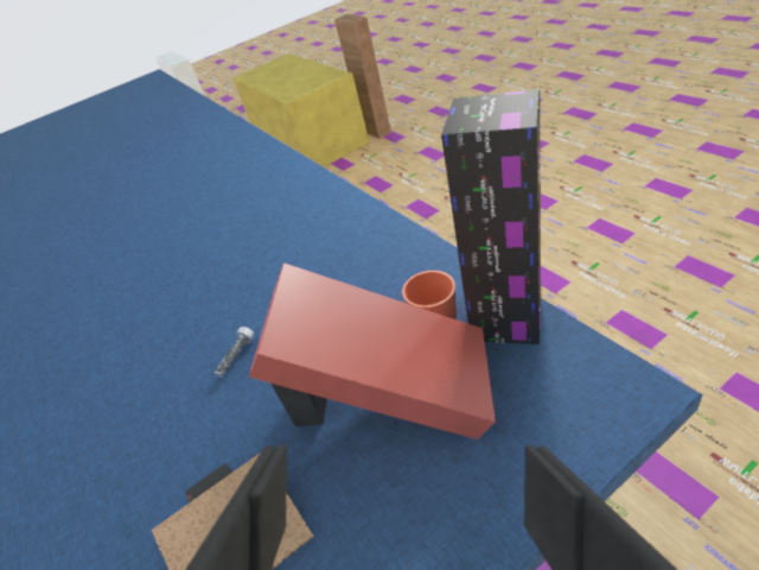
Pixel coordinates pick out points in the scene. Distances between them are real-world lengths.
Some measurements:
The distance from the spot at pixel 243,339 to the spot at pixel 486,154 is 0.387 m.
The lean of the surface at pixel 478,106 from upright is 90°.
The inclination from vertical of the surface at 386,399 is 0°.
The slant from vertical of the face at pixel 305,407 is 0°.
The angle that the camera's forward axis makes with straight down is 49°.
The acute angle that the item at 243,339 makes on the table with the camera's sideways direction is 69°.
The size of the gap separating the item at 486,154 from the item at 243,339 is 0.273 m.
